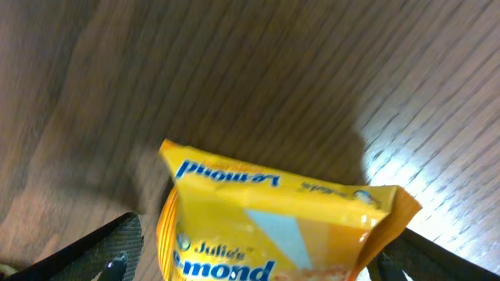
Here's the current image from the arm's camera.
Give me the depth of the yellow Le-mond packet seen at column 261, row 223. In m, please. Round it. 0.07 meters
In the image, to point at the yellow Le-mond packet seen at column 261, row 223, up or down for the end effector? up
